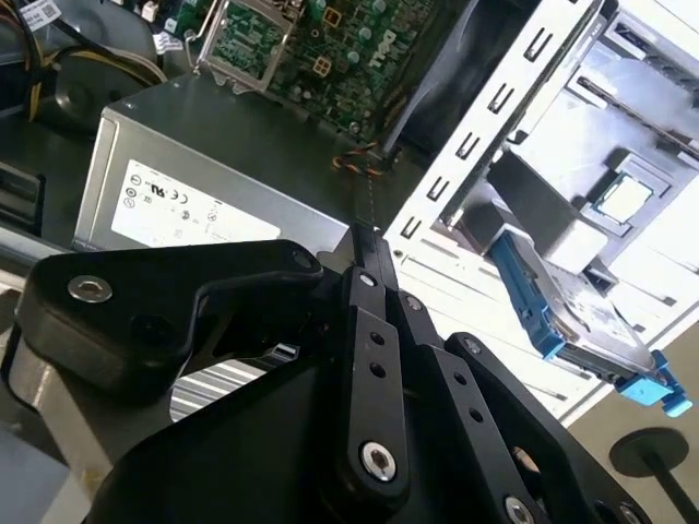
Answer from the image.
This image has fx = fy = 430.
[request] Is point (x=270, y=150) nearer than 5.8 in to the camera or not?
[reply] no
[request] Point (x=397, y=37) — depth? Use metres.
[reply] 0.302
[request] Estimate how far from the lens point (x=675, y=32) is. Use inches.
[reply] 12.2
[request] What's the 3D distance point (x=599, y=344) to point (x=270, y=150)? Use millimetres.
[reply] 238
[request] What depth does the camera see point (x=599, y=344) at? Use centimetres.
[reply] 27.5
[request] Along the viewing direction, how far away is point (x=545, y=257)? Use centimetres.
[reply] 24.3
